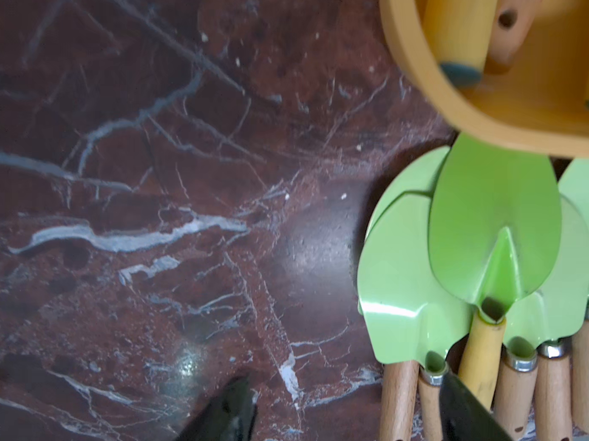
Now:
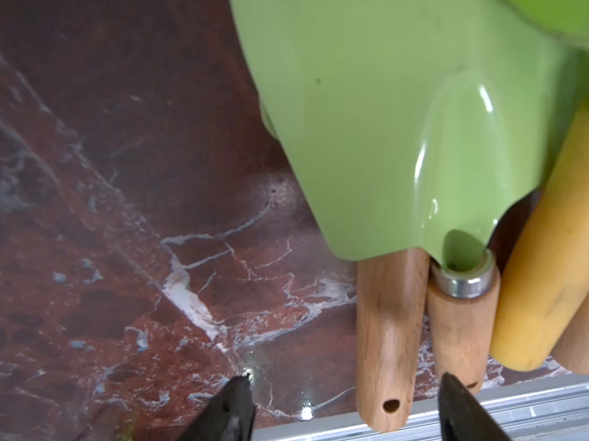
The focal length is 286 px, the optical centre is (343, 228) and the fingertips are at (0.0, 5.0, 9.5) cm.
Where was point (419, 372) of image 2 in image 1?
[414, 434]
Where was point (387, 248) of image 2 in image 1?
[400, 358]
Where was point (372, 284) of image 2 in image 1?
[393, 374]
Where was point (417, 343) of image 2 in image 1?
[412, 407]
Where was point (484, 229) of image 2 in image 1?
[443, 352]
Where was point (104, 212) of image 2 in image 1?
[269, 330]
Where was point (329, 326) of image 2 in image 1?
[361, 396]
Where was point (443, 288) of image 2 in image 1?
[426, 379]
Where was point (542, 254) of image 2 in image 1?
[469, 366]
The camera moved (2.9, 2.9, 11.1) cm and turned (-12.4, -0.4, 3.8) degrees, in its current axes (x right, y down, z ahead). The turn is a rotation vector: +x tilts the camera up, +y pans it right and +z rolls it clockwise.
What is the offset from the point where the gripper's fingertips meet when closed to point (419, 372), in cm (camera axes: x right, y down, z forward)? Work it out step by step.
In image 1: (414, 434)
Lens distortion: small, but non-square pixels can throw off triangulation
Depth ≈ 16.1 cm
Right of the camera ≈ 4.3 cm
Down from the camera ≈ 7.6 cm
From the fingertips = (right, down, depth) − fingertips = (4.3, 7.6, 16.1) − (0.0, 5.0, 9.5) = (4.3, 2.6, 6.6) cm
Between the fingers? no
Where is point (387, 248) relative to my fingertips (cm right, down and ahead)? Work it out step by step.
In image 1: (400, 358)
Lens distortion: small, but non-square pixels can throw off triangulation
Depth ≈ 7.7 cm
Right of the camera = (x − centre x) × depth / focal length = (387 − 343) × 7.7 / 286 = 1.2 cm
Down from the camera = (y − centre y) × depth / focal length = (248 − 228) × 7.7 / 286 = 0.5 cm
From the fingertips = (right, down, depth) − fingertips = (1.2, 0.5, 7.7) − (0.0, 5.0, 9.5) = (1.2, -4.5, -1.8) cm
Between the fingers? no
